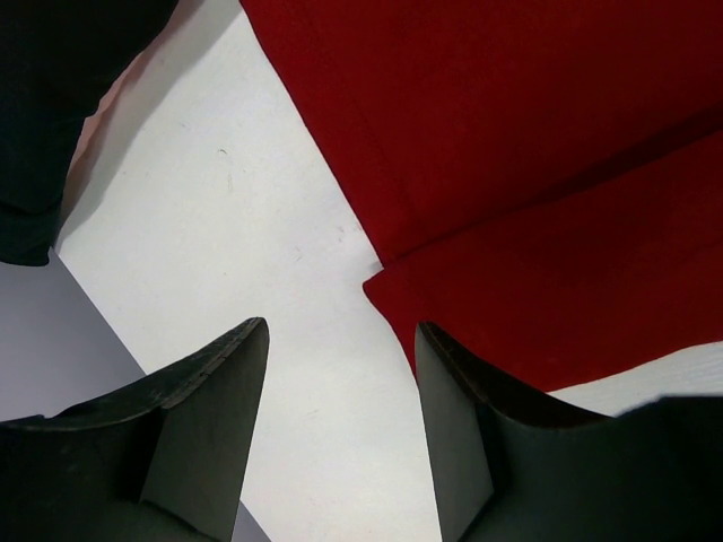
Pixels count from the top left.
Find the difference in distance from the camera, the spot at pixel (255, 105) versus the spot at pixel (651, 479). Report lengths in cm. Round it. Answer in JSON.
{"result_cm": 17}
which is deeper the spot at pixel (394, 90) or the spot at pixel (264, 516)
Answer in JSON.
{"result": "spot at pixel (264, 516)"}
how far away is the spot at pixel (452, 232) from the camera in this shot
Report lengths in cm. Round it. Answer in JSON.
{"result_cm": 19}
